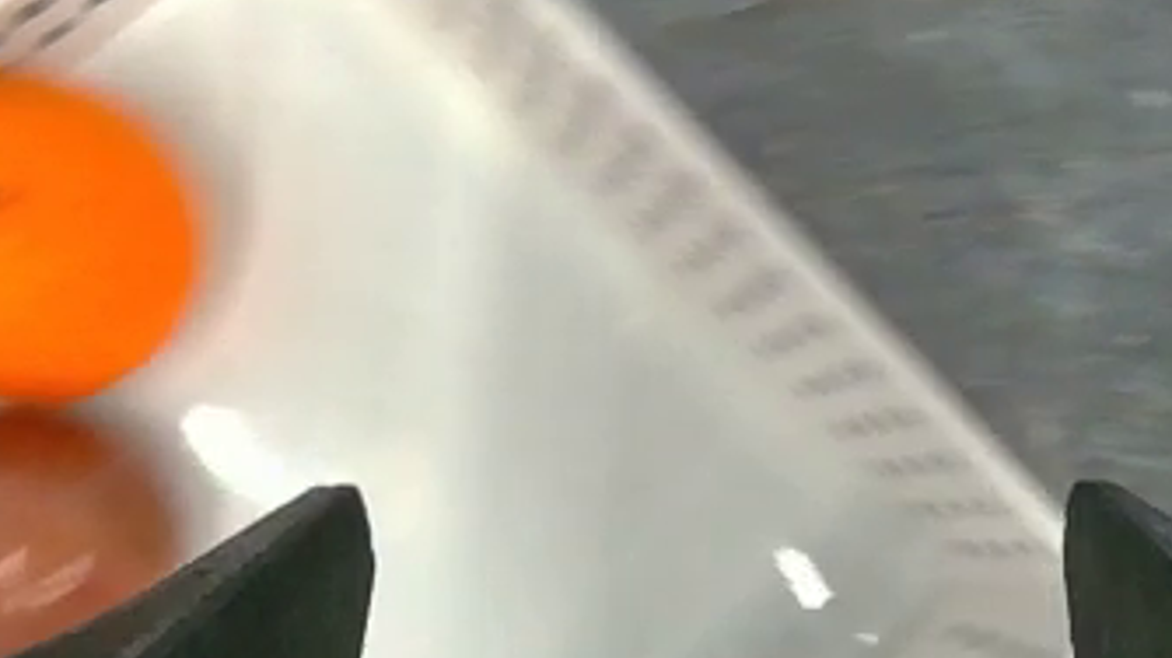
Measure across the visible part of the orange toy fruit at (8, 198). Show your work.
Actual size ≈ 7.0 cm
Endpoints: (8, 75), (8, 397)
Size in pixels = 397 - 75 = 322 px
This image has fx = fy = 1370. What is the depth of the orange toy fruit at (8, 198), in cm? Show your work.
Depth = focal length × actual size / size in pixels = 1370 × 7.0 / 322 = 29.8 cm
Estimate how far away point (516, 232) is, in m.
0.37
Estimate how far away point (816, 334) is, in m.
0.32
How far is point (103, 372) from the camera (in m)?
0.30
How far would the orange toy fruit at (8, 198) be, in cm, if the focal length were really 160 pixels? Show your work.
Depth = focal length × actual size / size in pixels = 160 × 7.0 / 322 = 3.5 cm
